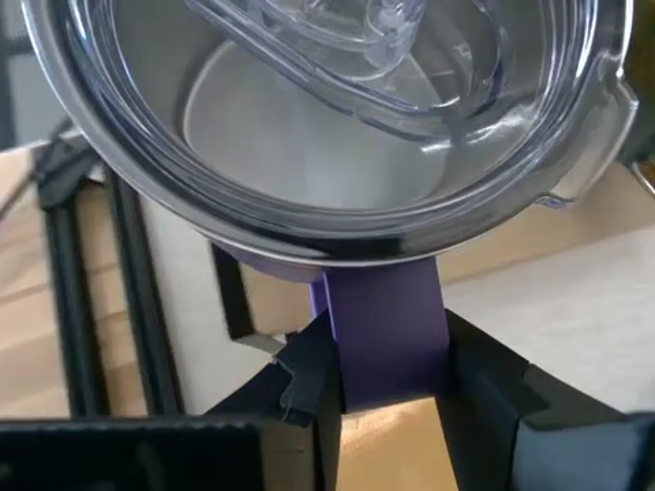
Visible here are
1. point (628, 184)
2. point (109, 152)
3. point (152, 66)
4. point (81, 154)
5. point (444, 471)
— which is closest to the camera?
point (109, 152)

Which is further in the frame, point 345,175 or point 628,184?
point 628,184

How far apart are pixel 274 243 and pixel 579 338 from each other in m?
0.371

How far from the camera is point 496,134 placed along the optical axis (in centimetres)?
9.7

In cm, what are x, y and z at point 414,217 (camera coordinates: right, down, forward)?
(1.5, -0.5, 7.8)

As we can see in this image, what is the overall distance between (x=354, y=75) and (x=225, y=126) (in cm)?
3.2

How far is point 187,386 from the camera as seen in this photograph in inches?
13.96

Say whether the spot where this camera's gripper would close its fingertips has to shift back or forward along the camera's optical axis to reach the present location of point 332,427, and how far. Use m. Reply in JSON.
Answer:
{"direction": "back", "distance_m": 0.032}

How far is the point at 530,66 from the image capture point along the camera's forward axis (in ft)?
0.318

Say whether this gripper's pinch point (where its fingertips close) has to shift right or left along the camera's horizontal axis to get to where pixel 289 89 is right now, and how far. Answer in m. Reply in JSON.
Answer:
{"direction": "left", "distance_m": 0.023}

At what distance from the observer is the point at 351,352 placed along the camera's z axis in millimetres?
81

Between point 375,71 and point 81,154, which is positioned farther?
point 81,154

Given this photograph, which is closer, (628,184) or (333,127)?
(333,127)

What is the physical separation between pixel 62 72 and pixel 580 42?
98 millimetres

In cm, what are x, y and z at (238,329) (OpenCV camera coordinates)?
(-4.5, 4.2, 22.4)

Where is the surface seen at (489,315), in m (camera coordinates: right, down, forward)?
(0.138, 0.060, 0.369)

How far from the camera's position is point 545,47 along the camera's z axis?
3.75 inches

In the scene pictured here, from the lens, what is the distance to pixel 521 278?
37.9 cm

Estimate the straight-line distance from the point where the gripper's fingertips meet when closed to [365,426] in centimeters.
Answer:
23.2

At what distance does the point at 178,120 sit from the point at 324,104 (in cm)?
3.4

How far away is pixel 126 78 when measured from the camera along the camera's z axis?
0.268 feet

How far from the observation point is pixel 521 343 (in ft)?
1.186

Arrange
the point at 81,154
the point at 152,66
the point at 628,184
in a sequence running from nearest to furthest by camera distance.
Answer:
the point at 152,66 < the point at 628,184 < the point at 81,154

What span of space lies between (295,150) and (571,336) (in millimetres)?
351

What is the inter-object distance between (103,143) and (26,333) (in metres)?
0.365

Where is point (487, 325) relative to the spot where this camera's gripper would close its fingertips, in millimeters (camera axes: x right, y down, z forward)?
(121, 47, 258)

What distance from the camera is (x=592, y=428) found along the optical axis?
4.3 centimetres
